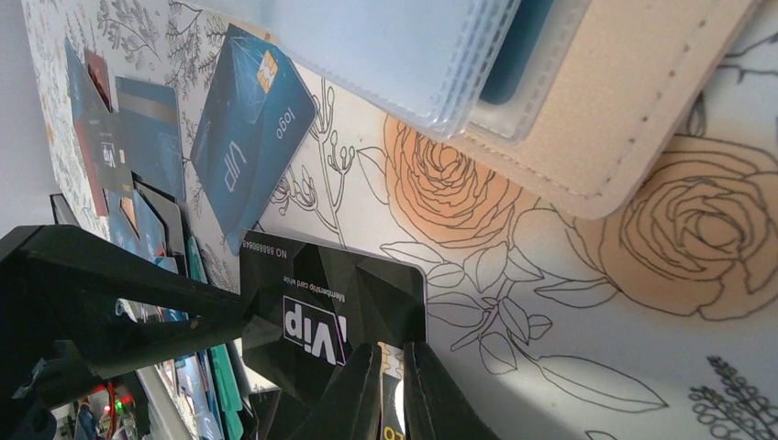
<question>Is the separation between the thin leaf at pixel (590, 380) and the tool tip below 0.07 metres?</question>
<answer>yes</answer>
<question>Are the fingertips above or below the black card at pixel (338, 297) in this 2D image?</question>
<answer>In the 2D image, the fingertips are below the black card at pixel (338, 297).</answer>
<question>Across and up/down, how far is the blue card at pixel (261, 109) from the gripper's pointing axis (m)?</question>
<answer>Go 0.046 metres to the left and 0.050 metres up.</answer>
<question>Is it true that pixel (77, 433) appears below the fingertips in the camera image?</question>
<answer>Yes.</answer>
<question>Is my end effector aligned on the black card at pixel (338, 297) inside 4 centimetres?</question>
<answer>yes</answer>
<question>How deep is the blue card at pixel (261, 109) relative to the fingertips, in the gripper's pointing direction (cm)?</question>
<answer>About 5.8 centimetres.</answer>
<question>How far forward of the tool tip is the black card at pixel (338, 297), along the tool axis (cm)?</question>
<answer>Around 2.1 centimetres forward.</answer>
